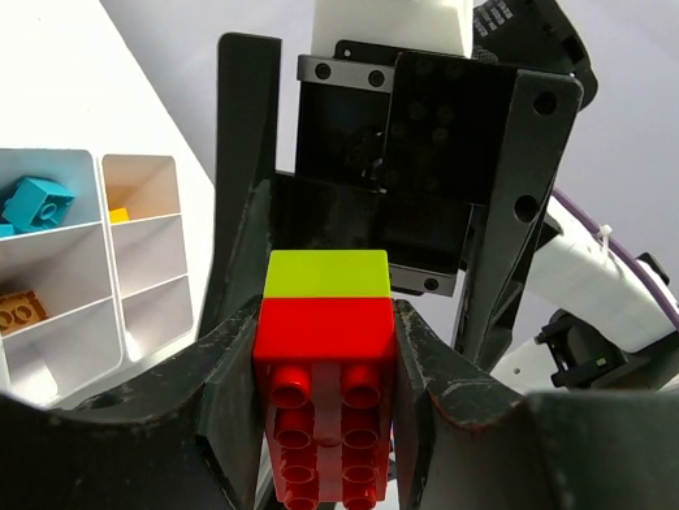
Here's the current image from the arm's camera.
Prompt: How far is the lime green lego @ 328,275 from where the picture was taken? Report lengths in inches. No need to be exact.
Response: approximately 5 in

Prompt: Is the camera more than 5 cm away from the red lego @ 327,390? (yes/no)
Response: yes

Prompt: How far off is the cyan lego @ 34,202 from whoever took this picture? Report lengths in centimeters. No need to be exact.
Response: approximately 34 cm

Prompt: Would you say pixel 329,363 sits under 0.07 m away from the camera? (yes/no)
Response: no

